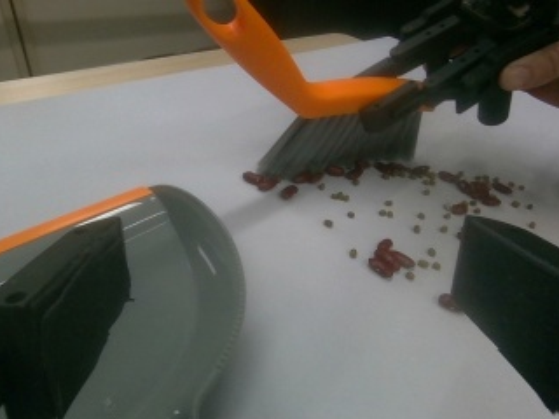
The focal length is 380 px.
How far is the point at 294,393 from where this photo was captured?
0.166m

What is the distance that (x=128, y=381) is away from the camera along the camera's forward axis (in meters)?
0.155

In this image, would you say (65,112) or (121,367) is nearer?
(121,367)

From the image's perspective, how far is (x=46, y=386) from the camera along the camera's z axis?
0.186ft

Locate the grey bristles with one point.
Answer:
(338, 138)

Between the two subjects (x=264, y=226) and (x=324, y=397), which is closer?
(x=324, y=397)

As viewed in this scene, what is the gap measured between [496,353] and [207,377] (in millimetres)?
153

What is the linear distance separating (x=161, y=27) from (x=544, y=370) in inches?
66.36

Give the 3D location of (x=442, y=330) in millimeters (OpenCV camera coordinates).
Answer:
(86, 64, 206)

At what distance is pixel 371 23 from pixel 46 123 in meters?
1.026

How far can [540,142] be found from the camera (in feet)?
1.350

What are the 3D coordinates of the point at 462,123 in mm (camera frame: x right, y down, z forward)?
(195, -93, 420)

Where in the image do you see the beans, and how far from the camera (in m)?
(385, 261), 0.234 m

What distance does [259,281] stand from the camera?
8.27 inches

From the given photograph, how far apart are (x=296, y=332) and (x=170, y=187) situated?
0.375ft

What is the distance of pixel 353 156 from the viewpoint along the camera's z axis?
310 millimetres

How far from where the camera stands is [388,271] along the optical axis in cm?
22.8

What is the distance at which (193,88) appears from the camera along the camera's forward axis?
1.270 feet

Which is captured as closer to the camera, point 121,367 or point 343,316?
point 121,367
